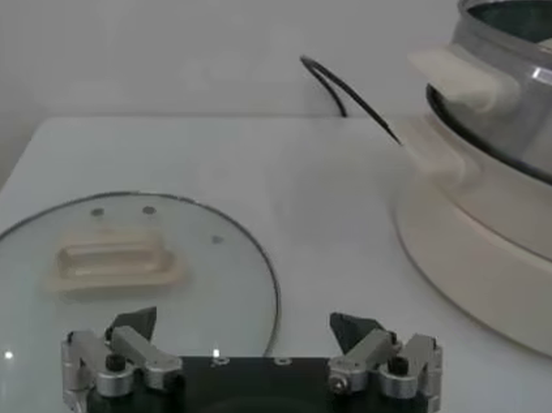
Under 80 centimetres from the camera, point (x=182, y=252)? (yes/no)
Yes.
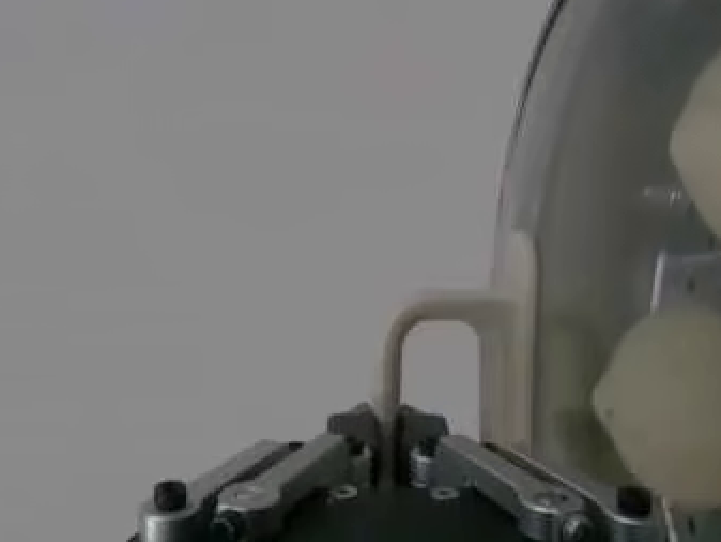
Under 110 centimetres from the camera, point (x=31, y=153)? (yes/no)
Yes.
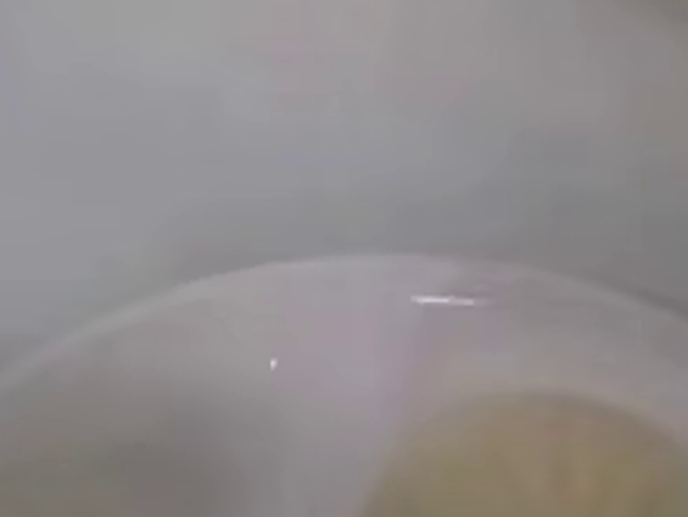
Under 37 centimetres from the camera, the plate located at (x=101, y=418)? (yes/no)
Yes.
